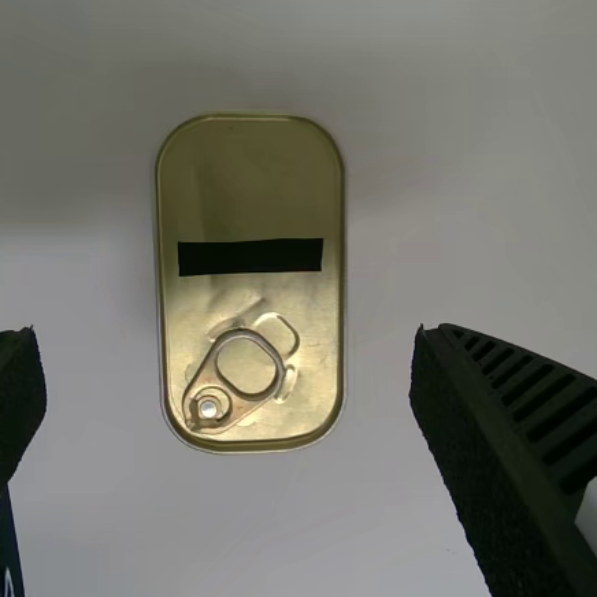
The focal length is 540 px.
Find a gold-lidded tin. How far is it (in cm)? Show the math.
Location: (248, 184)
Edge pixels: (250, 114), (250, 451)
Size in the image = 451 - 114 = 337 px
Actual size ≈ 10.1 cm
Depth = focal length * actual size / size in the image = 540 * 10.1 / 337 = 16.2 cm
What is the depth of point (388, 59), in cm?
20.2
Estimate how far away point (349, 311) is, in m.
0.213
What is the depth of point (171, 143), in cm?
15.4
